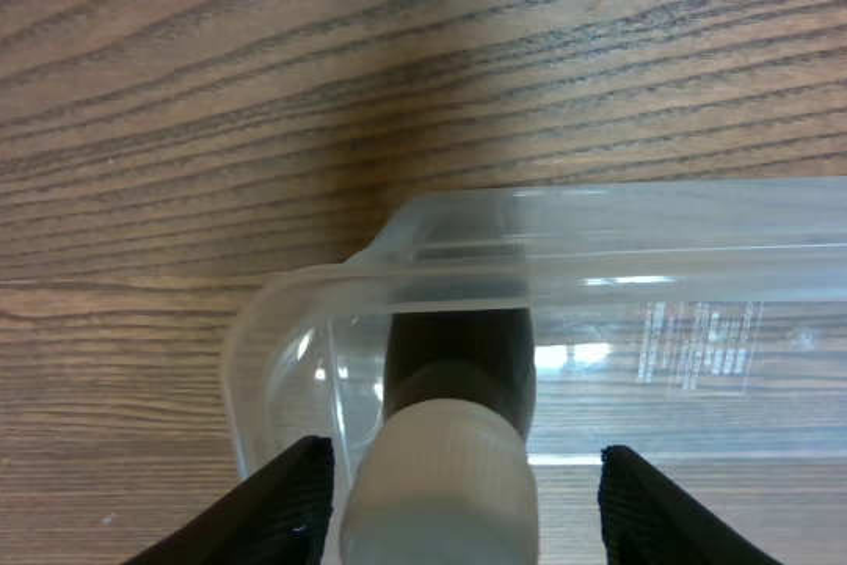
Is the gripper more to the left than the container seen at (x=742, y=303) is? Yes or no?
yes
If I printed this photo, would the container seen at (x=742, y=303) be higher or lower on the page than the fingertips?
higher
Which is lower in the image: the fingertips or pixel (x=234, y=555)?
pixel (x=234, y=555)
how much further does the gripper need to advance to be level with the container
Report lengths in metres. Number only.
0.088
